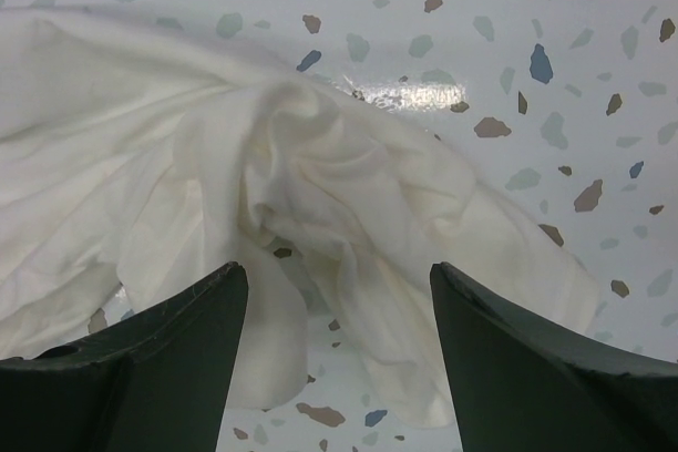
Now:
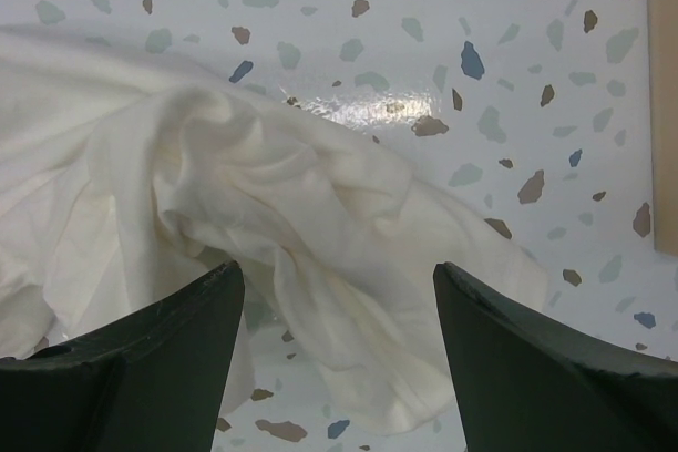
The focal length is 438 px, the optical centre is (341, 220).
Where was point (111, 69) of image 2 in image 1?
[192, 54]
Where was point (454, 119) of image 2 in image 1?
[518, 122]
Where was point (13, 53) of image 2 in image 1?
[99, 33]
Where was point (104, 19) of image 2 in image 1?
[177, 0]
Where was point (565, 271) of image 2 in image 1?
[613, 282]
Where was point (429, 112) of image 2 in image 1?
[493, 114]
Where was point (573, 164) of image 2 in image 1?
[633, 175]
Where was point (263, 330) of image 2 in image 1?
[312, 318]
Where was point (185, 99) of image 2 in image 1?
[279, 94]
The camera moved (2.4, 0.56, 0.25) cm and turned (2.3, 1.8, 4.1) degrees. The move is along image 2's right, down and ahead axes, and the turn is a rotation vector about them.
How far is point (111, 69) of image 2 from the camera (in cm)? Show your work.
Same point in image 1: (192, 54)
Lens distortion: small
Corrected for the turn = (192, 54) rotated by (-2.3, -1.8, -4.1) degrees = (168, 83)
Disparity in x = 168 − 111 = 57 px
Pixels from centre = 168 − 341 = -173 px
Depth = (focal length × move right − pixels from centre × move ahead) ÷ disparity = (438 × 2.4 − (-173) × 0.25) ÷ 57 = (1051.2 − (-43.25)) ÷ 57 = 1094.45 ÷ 57 = 19.2 cm
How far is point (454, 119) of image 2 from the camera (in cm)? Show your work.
Same point in image 1: (518, 122)
Lens distortion: small
Corrected for the turn = (518, 122) rotated by (-2.3, -1.8, -4.1) degrees = (494, 130)
Disparity in x = 494 − 454 = 40 px
Pixels from centre = 494 − 341 = 153 px
Depth = (focal length × move right − pixels from centre × move ahead) ÷ disparity = (438 × 2.4 − 153 × 0.25) ÷ 40 = (1051.2 − 38.25) ÷ 40 = 1012.95 ÷ 40 = 25.3 cm
